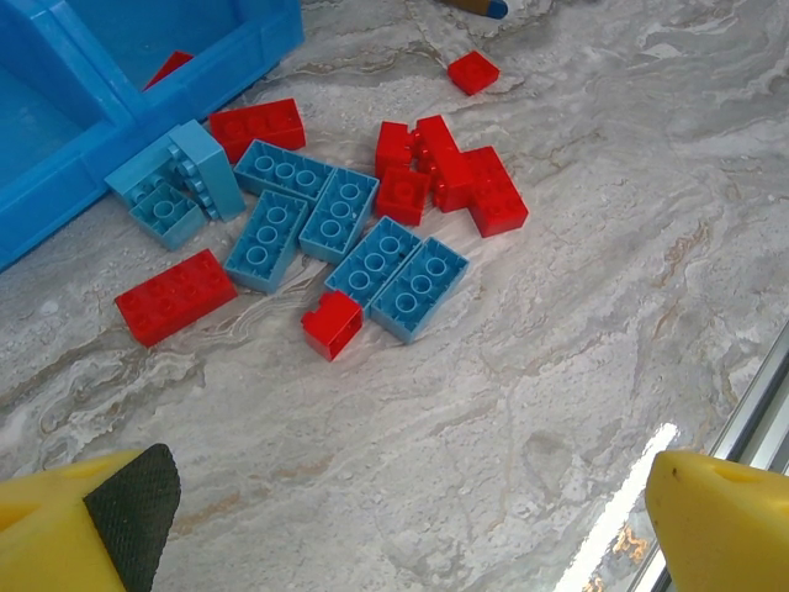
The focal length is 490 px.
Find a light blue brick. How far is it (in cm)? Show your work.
Location: (425, 280)
Edges: (387, 328), (449, 248)
Apparent size = sqrt((449 - 387)**2 + (328 - 248)**2) = 101 px
Real size ~ 6.6 cm
Depth = focal length * real size / apparent size = 490 * 6.6 / 101 = 32.0 cm
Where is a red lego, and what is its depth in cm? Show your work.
Location: (188, 290)
Edges: (128, 324), (223, 272)
Apparent size = sqrt((223 - 128)**2 + (324 - 272)**2) = 108 px
Real size ~ 6.2 cm
Depth = focal length * real size / apparent size = 490 * 6.2 / 108 = 28.1 cm
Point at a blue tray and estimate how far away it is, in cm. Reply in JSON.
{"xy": [78, 58], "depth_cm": 27.6}
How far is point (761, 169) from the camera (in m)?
0.389
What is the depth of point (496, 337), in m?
0.315
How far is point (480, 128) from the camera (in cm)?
39.0
